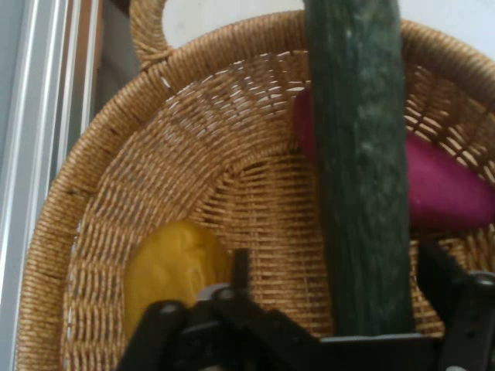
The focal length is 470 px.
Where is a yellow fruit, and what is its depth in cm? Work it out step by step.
Position in the image: (174, 267)
Edges: (123, 294), (219, 241)
Size in the image = √((219 - 123)² + (294 - 241)²) = 110 px
Physical size ≈ 5.7 cm
Depth = focal length × physical size / size in the image = 470 × 5.7 / 110 = 24.4 cm
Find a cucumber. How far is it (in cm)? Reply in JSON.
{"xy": [360, 154], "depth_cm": 17.9}
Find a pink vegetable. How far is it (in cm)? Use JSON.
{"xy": [445, 188], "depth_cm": 21.6}
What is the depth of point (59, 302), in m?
0.25
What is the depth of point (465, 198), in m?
0.21
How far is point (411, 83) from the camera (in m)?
0.23
